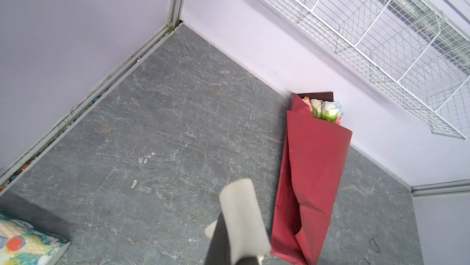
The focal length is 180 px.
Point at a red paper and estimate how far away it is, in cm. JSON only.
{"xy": [317, 140], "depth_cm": 57.0}
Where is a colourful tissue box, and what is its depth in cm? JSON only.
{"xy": [11, 252], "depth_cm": 24.6}
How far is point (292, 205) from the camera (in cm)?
48.8
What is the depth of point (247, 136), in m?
0.55
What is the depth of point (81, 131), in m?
0.39
